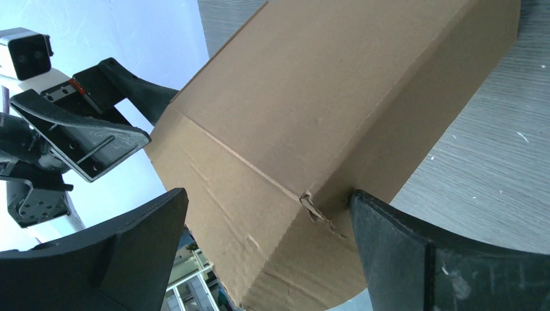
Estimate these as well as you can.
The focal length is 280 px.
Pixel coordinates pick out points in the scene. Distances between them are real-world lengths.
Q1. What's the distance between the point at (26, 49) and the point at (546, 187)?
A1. ~475 millimeters

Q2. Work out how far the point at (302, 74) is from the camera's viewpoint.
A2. Estimated at 189 millimeters.

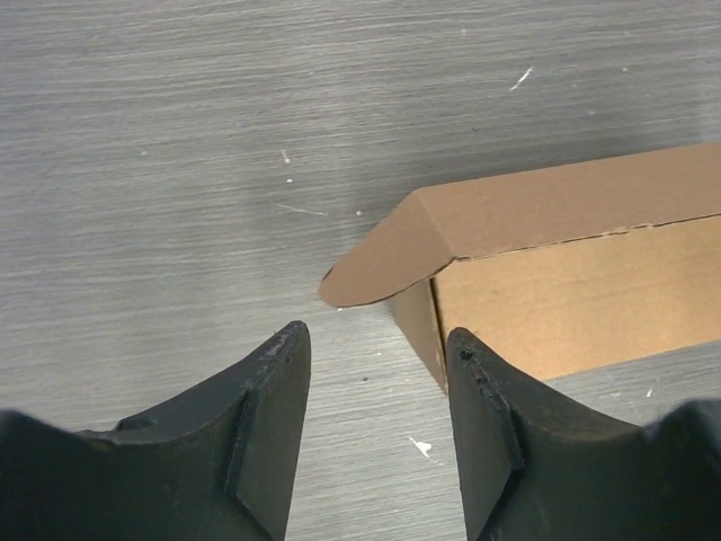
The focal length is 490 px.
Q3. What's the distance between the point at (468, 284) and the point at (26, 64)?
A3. ~351 millimeters

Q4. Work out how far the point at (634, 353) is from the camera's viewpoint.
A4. Estimated at 193 millimeters.

